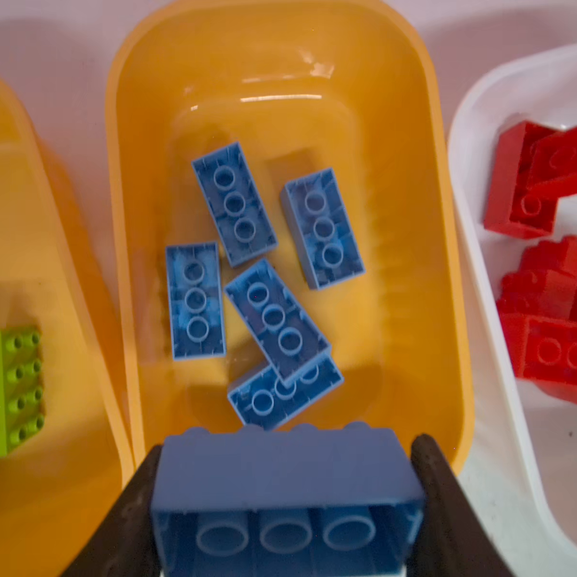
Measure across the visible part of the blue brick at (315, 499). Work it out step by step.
Physical span ≈ 6.1 cm
Edges: (151, 504), (424, 497)
Span in the image = √((424 − 151)² + (504 − 497)²) = 273 px
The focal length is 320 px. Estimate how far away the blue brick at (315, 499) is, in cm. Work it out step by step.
Distance = focal length × physical span / span in the image = 320 × 6.1 / 273 = 7.2 cm
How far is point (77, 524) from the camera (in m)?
0.178
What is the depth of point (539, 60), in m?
0.165
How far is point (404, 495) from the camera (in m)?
0.072
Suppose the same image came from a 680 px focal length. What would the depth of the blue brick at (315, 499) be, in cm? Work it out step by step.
Distance = focal length × physical span / span in the image = 680 × 6.1 / 273 = 15.2 cm
